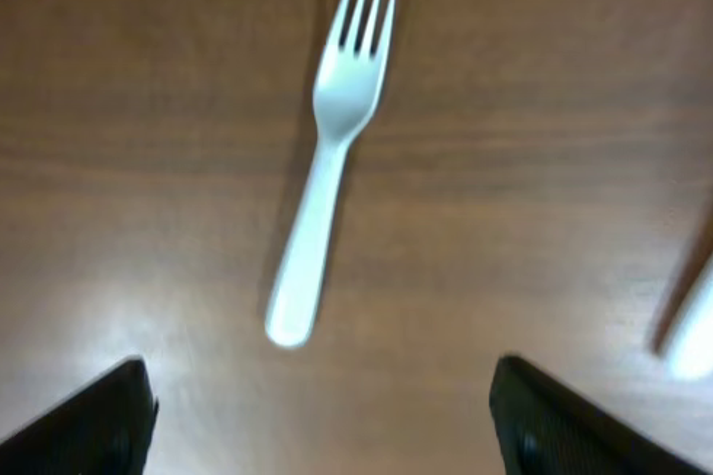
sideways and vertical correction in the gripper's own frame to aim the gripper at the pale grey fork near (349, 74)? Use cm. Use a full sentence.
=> To center the pale grey fork near (349, 74) on the tool axis, the gripper moves 0.9 cm to the right and 4.1 cm up.
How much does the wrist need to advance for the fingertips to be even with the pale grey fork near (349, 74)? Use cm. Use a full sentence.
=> The forward distance from the fingertips along the approach axis to the pale grey fork near (349, 74) is 11.6 cm.
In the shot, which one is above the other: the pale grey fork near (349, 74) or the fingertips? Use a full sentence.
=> The pale grey fork near (349, 74) appears above the fingertips in the shot.
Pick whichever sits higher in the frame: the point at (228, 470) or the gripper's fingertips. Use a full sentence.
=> In the frame, the gripper's fingertips appear higher than the point at (228, 470).
